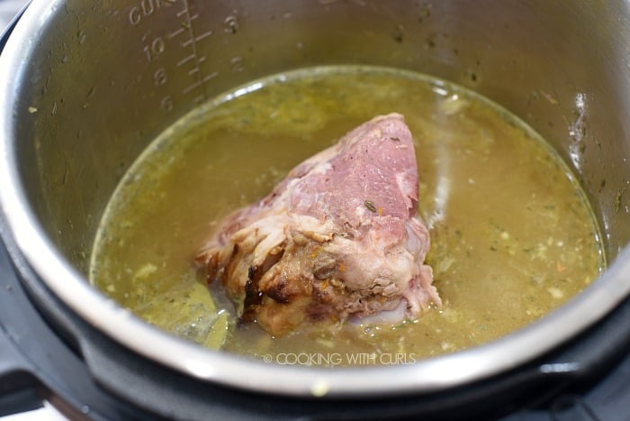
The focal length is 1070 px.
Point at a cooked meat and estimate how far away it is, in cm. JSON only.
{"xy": [331, 236], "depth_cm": 43.4}
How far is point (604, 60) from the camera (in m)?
0.477
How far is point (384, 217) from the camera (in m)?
0.441
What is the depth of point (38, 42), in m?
0.425
